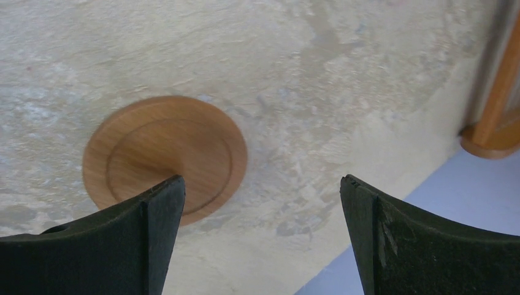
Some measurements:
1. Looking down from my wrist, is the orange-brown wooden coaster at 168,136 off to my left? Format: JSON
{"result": true}
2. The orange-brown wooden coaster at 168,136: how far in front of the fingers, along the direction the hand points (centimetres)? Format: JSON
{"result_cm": 1.6}
